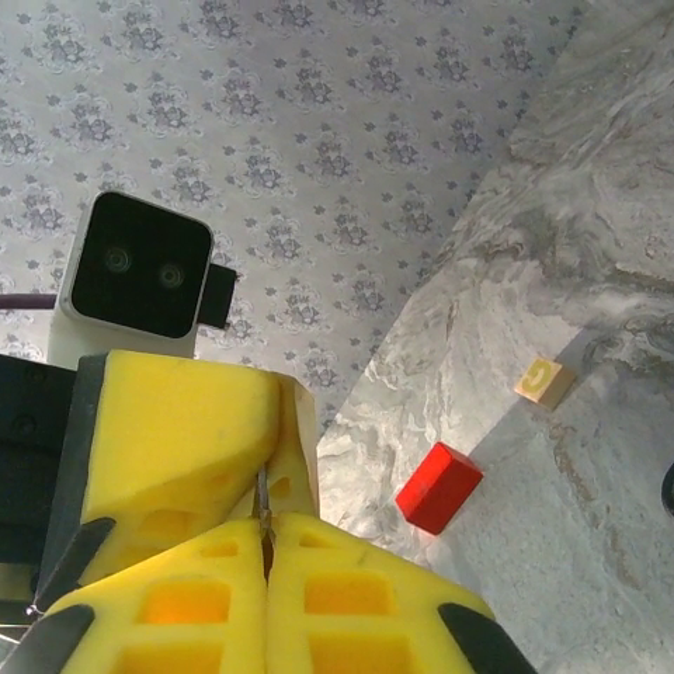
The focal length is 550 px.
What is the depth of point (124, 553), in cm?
10.7
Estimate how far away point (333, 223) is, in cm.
67.5
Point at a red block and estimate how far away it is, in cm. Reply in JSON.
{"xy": [437, 487], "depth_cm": 39.7}
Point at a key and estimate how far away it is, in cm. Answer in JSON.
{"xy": [263, 492], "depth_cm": 9.9}
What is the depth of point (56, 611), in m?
0.06
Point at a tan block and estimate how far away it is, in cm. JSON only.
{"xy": [539, 379], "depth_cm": 37.7}
